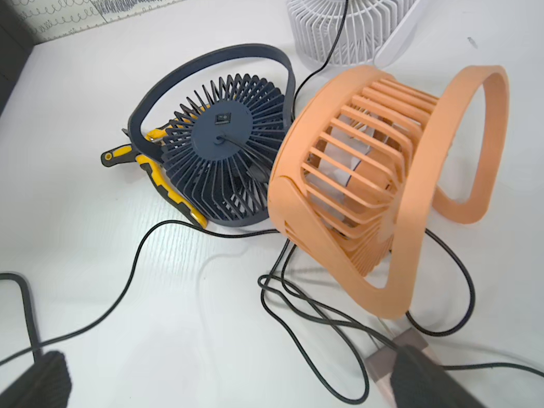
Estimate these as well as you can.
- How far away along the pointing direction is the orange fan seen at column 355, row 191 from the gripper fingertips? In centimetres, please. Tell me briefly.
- 11.0 centimeters ahead.
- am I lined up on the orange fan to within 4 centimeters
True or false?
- false
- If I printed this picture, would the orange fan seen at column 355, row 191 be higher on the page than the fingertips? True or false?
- True.
